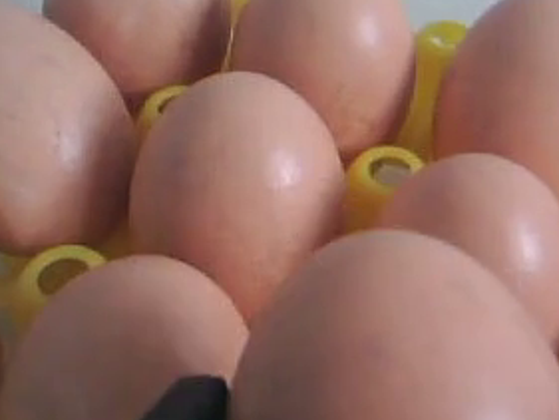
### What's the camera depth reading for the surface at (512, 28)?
195 millimeters

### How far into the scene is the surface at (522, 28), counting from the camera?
194 millimeters

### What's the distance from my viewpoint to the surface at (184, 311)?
157 millimeters

